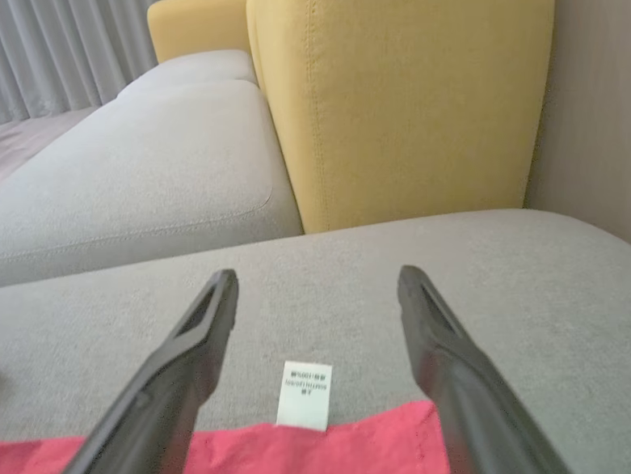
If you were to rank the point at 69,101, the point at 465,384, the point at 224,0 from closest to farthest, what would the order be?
the point at 465,384 → the point at 224,0 → the point at 69,101

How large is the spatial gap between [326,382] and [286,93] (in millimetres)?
403

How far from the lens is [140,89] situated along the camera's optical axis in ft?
4.93

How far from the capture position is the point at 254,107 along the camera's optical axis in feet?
3.49

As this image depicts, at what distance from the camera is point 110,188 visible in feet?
1.96

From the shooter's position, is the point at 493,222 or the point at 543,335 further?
the point at 493,222

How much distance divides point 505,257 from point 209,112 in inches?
32.70

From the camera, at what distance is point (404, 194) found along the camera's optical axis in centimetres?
50.4

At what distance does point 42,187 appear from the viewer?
63.3cm

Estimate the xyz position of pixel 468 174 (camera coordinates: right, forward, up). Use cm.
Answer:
(19.2, 50.5, 7.9)

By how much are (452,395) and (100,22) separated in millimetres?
3908

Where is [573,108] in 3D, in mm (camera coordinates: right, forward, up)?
(302, 468, 150)

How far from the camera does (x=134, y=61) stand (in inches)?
130.86

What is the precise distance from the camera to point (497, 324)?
0.26m

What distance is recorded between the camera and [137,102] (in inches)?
46.74

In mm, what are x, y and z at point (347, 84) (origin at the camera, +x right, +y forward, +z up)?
(35, 434, 164)

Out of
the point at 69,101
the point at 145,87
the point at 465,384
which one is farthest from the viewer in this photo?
the point at 69,101

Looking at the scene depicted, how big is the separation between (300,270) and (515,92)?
0.34 meters

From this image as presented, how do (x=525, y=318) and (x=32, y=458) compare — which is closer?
(x=32, y=458)

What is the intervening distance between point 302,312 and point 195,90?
44.50 inches

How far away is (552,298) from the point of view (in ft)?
0.92

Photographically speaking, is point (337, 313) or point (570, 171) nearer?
point (337, 313)

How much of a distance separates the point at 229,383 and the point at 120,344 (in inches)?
3.67
